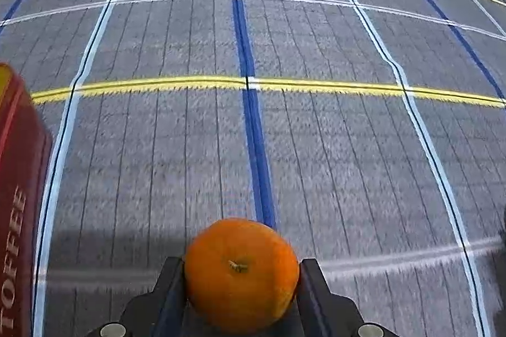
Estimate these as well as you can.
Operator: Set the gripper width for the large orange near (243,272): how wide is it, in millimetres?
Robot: My estimate is 36 millimetres.
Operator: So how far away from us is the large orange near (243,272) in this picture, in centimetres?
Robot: Roughly 9.9 centimetres.
